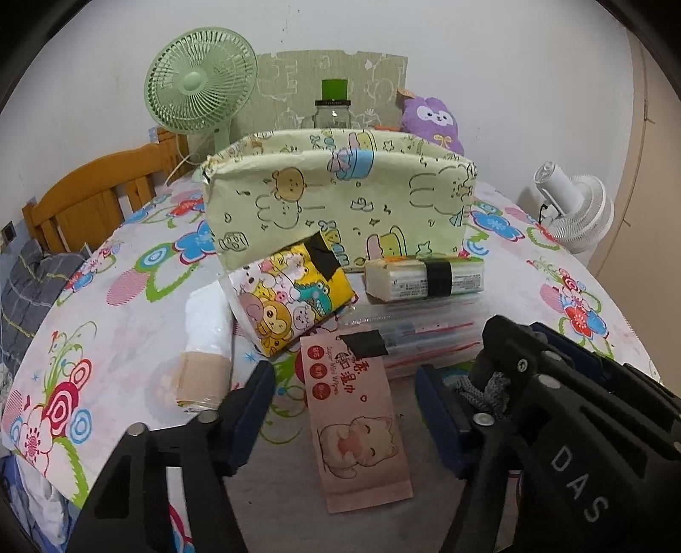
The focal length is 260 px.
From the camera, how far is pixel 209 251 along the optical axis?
9.33 inches

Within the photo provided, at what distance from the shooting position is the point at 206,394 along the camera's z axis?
118 mm

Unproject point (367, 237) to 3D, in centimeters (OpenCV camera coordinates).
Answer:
(1.7, -4.3, 18.6)

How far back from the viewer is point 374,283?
0.17 metres

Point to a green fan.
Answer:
(200,83)

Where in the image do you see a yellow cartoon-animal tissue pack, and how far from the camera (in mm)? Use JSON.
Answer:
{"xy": [294, 298], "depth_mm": 147}

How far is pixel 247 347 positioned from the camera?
0.511 ft

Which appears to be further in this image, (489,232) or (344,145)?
(489,232)

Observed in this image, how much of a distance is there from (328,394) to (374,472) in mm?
43

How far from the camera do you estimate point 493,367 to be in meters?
0.10

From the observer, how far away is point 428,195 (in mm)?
167

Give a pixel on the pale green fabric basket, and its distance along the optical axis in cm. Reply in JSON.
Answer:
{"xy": [341, 204], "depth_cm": 16.7}

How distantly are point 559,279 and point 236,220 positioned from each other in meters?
0.32

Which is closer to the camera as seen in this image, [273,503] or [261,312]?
[273,503]

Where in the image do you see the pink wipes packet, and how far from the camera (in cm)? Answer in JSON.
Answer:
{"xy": [353, 421], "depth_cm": 10.8}

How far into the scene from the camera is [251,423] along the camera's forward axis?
0.08 metres

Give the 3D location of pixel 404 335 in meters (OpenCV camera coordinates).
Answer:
(0.035, 0.022, 0.146)

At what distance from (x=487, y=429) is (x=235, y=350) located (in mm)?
144

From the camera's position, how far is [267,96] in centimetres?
47.1

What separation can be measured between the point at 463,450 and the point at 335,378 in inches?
2.81

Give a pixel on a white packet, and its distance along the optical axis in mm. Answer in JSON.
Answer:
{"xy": [211, 315], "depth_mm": 152}

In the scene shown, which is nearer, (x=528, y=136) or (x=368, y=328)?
(x=368, y=328)
